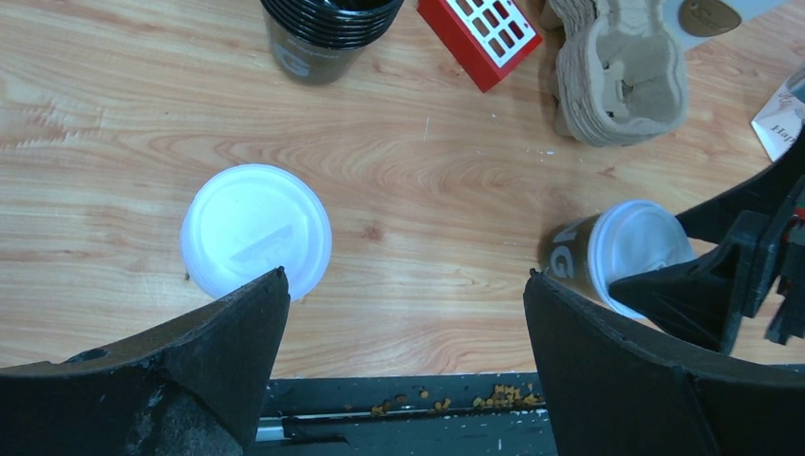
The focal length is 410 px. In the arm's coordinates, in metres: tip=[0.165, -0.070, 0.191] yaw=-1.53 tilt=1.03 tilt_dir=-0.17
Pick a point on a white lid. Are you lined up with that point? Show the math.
White lid: at (255, 227)
Going straight down, the gripper lands at: (329, 276)
Gap right in the picture ≈ -0.055 m
Gap up in the picture ≈ 0.030 m
Picture right, in the arm's axes = (cos(yaw), sin(yaw)) = (cos(-1.53), sin(-1.53)) = (0.041, -0.999)
Picture up, in the arm's axes = (-sin(yaw), cos(yaw)) = (0.999, 0.041)
Move = gap right × picture right + gap up × picture up = -0.055 × (0.041, -0.999) + 0.030 × (0.999, 0.041) = (0.028, 0.056) m
New position = tip + move = (0.165, -0.070) + (0.028, 0.056) = (0.193, -0.014) m
Length of the move = √(0.028² + 0.056²) = 0.063 m
Lined up (within 0.02 m)? 0.063 ≥ 0.02, so no
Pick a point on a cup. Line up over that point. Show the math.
Cup: at (619, 244)
Going straight down, the gripper lands at: (329, 276)
Gap right in the picture ≈ 0.190 m
Gap up in the picture ≈ 0.025 m
Picture right, in the arm's axes = (cos(yaw), sin(yaw)) = (cos(-1.53), sin(-1.53)) = (0.041, -0.999)
Picture up, in the arm's axes = (-sin(yaw), cos(yaw)) = (0.999, 0.041)
Move = gap right × picture right + gap up × picture up = 0.190 × (0.041, -0.999) + 0.025 × (0.999, 0.041) = (0.033, -0.189) m
New position = tip + move = (0.165, -0.070) + (0.033, -0.189) = (0.198, -0.259) m
Length of the move = √(0.033² + (-0.189)²) = 0.192 m
Lined up before the move (within 0.02 m)? 0.192 ≥ 0.02, so no
